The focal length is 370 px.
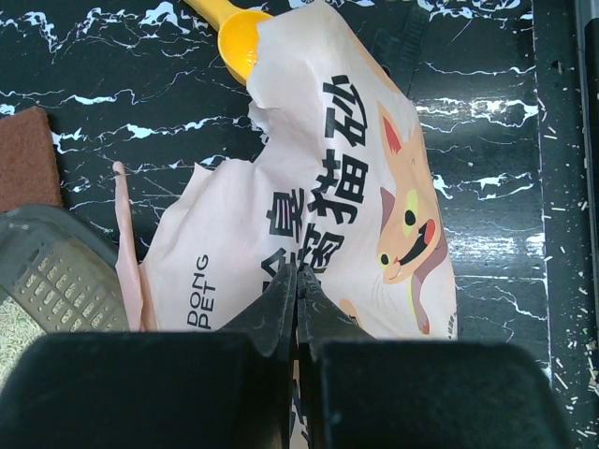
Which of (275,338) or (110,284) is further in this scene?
(110,284)

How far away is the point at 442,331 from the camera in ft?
0.694

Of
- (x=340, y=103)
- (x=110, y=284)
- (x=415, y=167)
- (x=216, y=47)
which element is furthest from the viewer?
(x=216, y=47)

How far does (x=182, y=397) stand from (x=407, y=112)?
0.192 metres

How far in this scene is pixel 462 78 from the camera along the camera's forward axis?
31.0 cm

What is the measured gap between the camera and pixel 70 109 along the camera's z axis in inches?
14.67

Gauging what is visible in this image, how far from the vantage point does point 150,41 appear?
0.368 metres

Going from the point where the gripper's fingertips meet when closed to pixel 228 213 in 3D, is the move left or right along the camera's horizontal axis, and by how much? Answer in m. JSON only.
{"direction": "left", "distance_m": 0.030}

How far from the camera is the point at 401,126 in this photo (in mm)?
183

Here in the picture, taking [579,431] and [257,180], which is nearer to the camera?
[257,180]

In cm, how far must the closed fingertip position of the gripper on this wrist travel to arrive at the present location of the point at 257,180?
4.4

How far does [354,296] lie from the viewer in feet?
0.540

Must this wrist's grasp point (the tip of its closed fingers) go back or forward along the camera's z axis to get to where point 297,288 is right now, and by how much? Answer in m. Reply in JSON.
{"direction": "back", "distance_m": 0.033}

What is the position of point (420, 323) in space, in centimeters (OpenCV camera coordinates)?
(6.5, 5.2, 19.8)

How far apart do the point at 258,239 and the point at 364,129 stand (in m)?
0.063

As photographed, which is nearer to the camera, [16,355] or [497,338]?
[497,338]

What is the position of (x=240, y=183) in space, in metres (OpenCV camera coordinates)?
(-0.027, -0.020, 0.162)

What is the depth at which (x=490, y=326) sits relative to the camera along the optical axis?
0.920 feet

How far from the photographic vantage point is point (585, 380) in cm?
27.6

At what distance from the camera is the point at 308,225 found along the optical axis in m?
0.138

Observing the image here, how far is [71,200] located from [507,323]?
1.335ft

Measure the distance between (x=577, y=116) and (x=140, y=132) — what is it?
15.51 inches

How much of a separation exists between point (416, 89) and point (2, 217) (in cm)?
34.1

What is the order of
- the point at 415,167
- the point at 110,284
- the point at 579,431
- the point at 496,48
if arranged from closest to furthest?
the point at 415,167 → the point at 110,284 → the point at 579,431 → the point at 496,48

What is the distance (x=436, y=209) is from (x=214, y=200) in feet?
0.432

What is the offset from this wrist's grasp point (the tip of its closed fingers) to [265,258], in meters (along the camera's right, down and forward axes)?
(-0.012, -0.007, -0.001)

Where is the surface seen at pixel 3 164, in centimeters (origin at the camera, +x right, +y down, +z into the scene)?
(-30.0, -6.4, 36.4)
